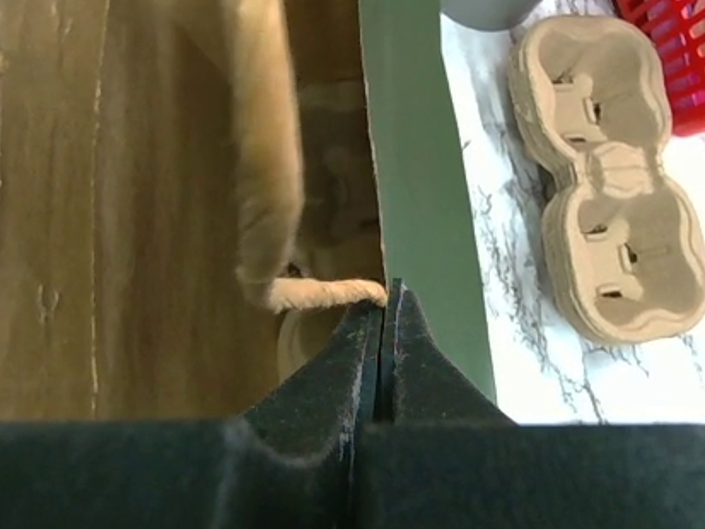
Camera distance of point column 615, row 87 in centimetres?
Answer: 44.2 cm.
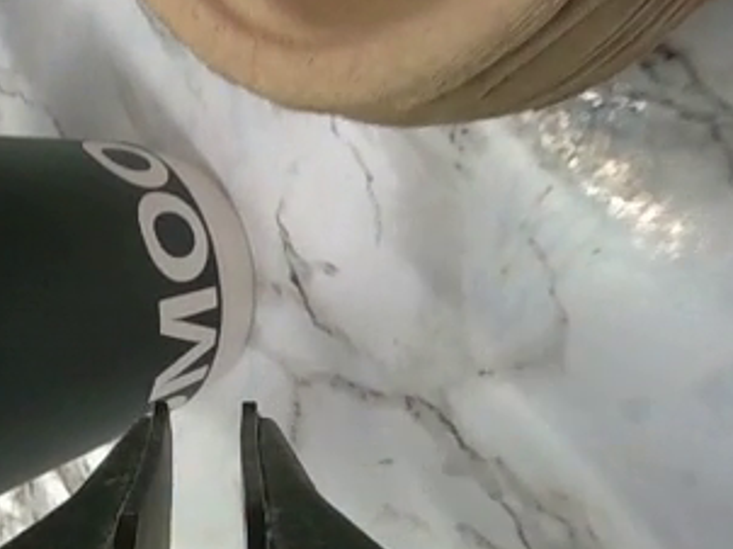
Camera distance of point column 188, row 180 in centimetres?
Answer: 21.2 cm.
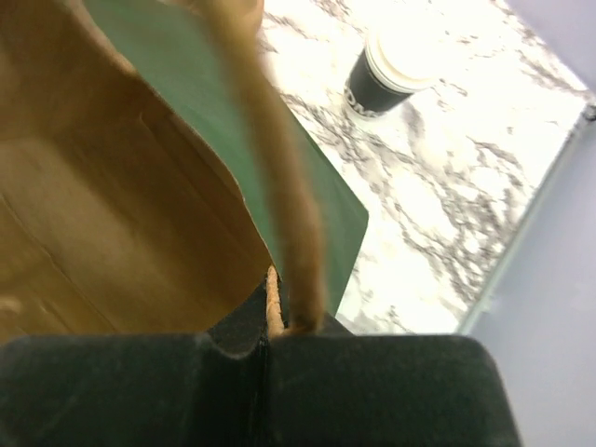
Camera distance of point column 505, row 175 in centimetres?
Answer: 52.3 cm.
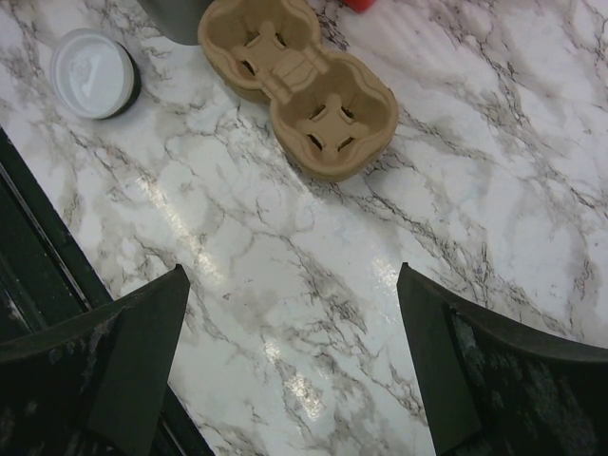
Camera distance of point column 177, row 204 in centimetres?
Answer: 41.9 cm.
